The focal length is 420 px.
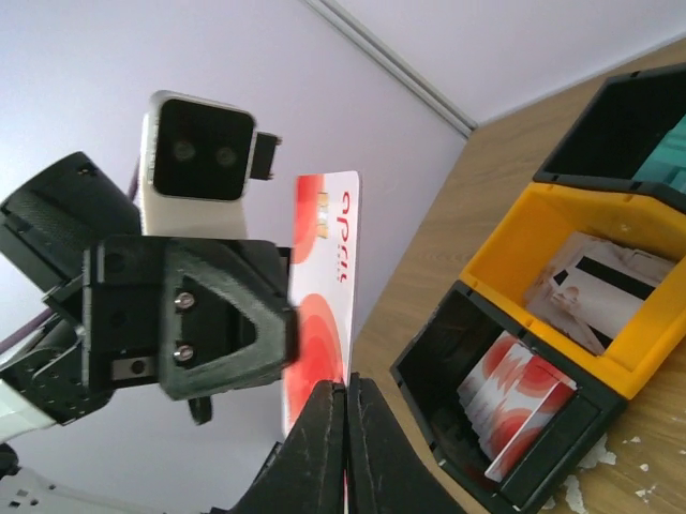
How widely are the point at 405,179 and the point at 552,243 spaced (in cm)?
45.1

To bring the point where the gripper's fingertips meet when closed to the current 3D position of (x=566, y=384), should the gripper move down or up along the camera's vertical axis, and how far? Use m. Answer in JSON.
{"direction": "down", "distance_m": 0.056}

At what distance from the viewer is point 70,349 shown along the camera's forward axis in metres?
0.258

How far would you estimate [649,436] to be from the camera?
277 mm

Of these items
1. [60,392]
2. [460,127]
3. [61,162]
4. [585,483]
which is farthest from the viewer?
[460,127]

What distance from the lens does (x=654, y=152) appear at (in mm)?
364

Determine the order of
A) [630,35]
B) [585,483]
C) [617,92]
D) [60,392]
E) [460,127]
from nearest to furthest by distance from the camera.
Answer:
[60,392] → [585,483] → [617,92] → [630,35] → [460,127]

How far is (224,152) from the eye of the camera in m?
0.186

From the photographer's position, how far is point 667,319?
0.270m

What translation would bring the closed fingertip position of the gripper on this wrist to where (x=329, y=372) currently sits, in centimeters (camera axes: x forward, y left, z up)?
(1.7, 0.5, 0.2)

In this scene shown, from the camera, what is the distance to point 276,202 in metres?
0.758

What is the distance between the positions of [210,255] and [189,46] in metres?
0.682

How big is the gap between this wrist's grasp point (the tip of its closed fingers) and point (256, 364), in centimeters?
4.9

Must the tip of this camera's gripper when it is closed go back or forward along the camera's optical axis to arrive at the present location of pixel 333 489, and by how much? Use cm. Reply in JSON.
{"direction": "back", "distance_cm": 3.8}

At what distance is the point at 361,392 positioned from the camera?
0.083 meters

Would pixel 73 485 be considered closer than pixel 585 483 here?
No

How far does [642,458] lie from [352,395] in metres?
0.292

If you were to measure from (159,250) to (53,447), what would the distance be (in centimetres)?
69.1

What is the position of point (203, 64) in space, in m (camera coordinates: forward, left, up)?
(0.710, 0.242, 0.331)

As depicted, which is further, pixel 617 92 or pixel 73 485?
pixel 73 485

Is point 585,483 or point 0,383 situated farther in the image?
point 585,483

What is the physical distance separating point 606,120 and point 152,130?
0.408m

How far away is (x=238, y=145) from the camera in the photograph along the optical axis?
18.8 cm

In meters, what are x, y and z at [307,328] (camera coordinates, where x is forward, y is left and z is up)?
(0.127, 0.011, -0.021)

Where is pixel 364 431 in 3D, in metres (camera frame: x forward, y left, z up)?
(0.069, -0.003, -0.028)

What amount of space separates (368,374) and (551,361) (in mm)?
384

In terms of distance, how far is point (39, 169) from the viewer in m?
0.636
